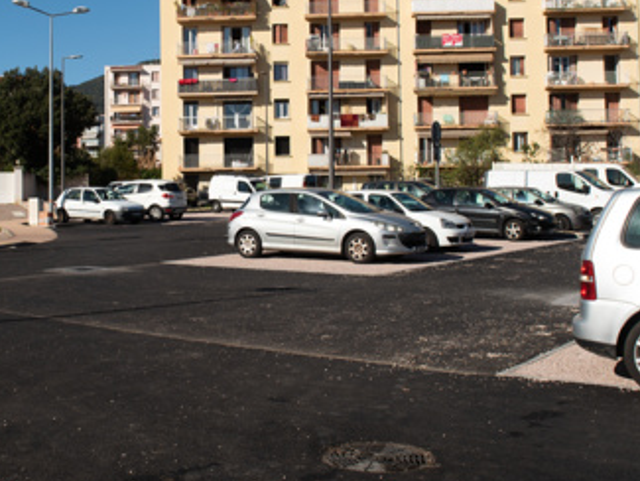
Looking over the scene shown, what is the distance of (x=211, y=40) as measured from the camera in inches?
2320

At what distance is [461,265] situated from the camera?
16722 mm

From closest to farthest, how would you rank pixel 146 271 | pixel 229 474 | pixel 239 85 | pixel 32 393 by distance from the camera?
1. pixel 229 474
2. pixel 32 393
3. pixel 146 271
4. pixel 239 85

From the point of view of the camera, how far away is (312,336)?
358 inches

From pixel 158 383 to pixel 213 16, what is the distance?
54.1 meters

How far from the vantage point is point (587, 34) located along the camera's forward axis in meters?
59.6

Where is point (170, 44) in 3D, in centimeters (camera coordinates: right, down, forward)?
(-1085, -1429, 5938)

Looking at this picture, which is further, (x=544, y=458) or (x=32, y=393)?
(x=32, y=393)

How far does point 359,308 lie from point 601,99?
54769 mm

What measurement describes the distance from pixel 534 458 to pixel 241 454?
170 centimetres

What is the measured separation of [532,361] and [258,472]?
3943 millimetres

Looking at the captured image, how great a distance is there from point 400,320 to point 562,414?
3956 mm

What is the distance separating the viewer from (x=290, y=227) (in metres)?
17.5

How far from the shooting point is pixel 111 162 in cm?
6496

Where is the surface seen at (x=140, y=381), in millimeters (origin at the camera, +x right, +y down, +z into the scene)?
(-1463, 1148, 6809)

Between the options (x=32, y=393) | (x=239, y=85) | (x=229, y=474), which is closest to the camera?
(x=229, y=474)

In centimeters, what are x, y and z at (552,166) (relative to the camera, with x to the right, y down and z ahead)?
(862, -287, 3327)

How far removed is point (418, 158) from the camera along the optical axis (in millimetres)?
60287

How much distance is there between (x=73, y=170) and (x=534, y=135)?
33287mm

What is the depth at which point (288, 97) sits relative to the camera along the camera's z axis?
59.6 metres

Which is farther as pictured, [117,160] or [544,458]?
[117,160]

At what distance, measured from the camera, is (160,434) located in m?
5.38

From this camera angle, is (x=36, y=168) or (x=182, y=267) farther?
(x=36, y=168)
